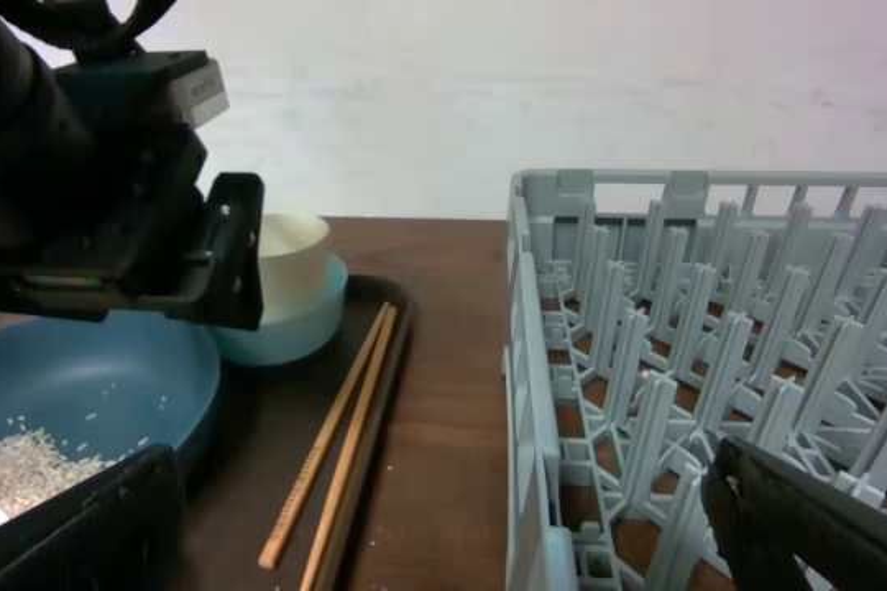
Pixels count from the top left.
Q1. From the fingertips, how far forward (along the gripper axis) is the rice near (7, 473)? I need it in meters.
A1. Along the tool axis, the rice near (7, 473) sits beyond the tool tip by 0.155 metres.

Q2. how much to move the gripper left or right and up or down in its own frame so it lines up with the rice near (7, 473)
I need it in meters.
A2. To center the rice near (7, 473) on the tool axis, the gripper moves 0.243 metres left and 0.145 metres down.

